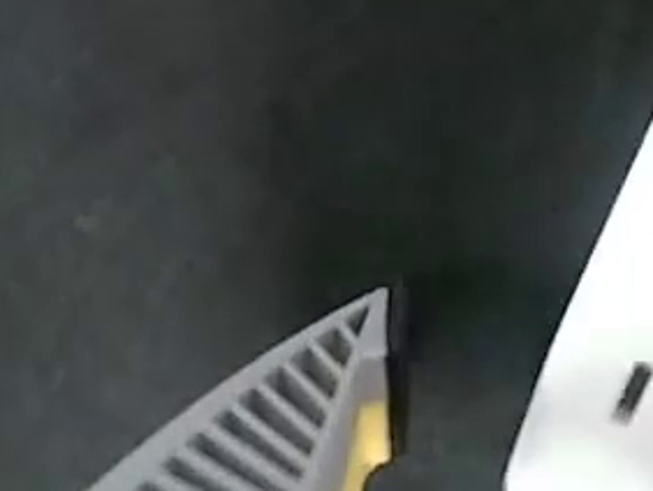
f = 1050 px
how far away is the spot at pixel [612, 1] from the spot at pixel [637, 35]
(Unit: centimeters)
0.5 cm
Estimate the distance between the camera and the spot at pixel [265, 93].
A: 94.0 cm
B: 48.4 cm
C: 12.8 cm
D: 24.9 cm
C: 12.8 cm
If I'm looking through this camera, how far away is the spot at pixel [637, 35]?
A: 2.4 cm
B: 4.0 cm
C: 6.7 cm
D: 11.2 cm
D: 11.2 cm
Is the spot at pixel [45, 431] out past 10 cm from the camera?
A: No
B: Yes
B: Yes
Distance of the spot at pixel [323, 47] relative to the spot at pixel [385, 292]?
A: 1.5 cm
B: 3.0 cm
B: 3.0 cm
